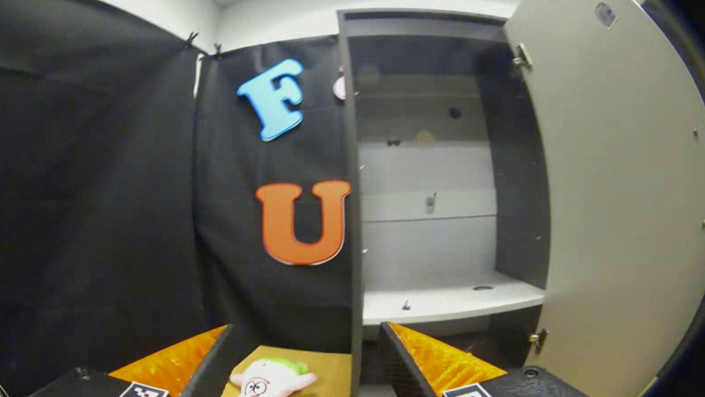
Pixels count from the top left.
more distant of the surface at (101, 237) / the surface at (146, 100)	the surface at (146, 100)
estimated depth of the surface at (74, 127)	50 centimeters
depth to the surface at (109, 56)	56 centimeters
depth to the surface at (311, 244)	87 centimeters
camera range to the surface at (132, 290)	64 centimeters
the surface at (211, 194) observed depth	90 centimeters
